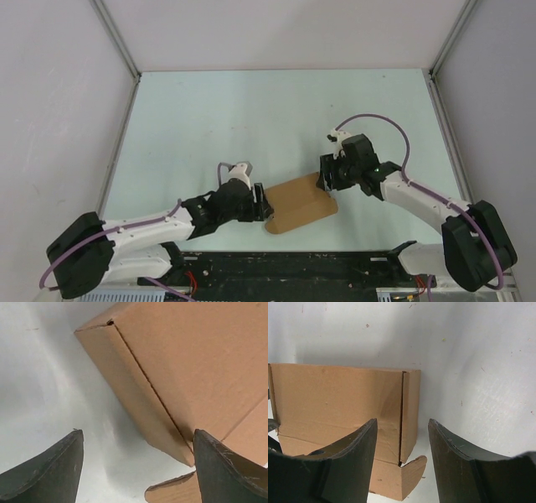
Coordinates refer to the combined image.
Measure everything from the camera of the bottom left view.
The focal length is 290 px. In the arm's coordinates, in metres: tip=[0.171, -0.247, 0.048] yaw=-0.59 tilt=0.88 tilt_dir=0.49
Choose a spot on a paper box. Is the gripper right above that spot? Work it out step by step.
Paper box: at (232, 342)
Spot straight below the gripper: (105, 419)
Error right in the image ~ 0.056 m
Error up in the image ~ 0.047 m
Image right, in the arm's axes = (cos(yaw), sin(yaw)) = (cos(-0.59), sin(-0.59)) = (0.831, -0.556)
Image up, in the arm's axes = (-sin(yaw), cos(yaw)) = (0.556, 0.831)
Move = error right * image right + error up * image up = 0.056 * (0.831, -0.556) + 0.047 * (0.556, 0.831) = (0.073, 0.008) m
Goal = tip + move = (0.171, -0.247) + (0.073, 0.008) = (0.244, -0.239) m
Length of the move = sqrt(0.073**2 + 0.008**2) = 0.073 m
Lined up (within 0.02 m)? 0.073 >= 0.02, so no
